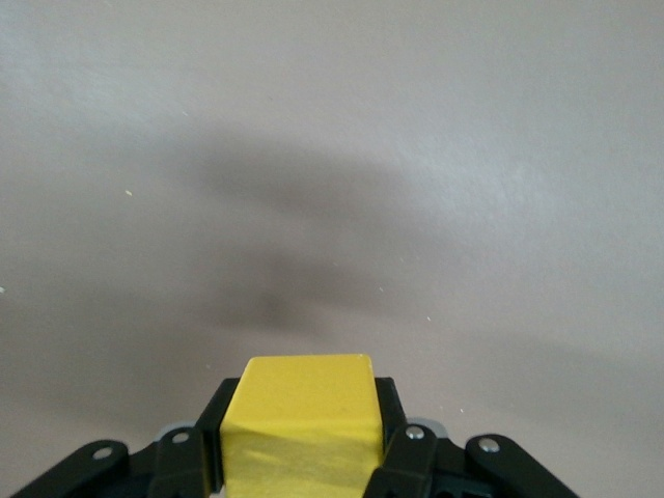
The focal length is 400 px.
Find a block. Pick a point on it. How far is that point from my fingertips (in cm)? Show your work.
Where the fingertips would meet: pixel (308, 396), depth ≈ 16.4 cm
Block: pixel (301, 430), depth ≈ 12.1 cm
Forward = object depth - fingertip depth = 12.1 - 16.4 = -4.3 cm
Right of the fingertips ≈ 0.1 cm
Down from the fingertips ≈ -0.5 cm
Total distance = √(forward² + right² + down²) = √((-4.3)² + 0.1² + (-0.5)²) = 4.3 cm
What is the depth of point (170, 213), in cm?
31.2
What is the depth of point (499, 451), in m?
0.102
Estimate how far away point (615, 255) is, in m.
0.277
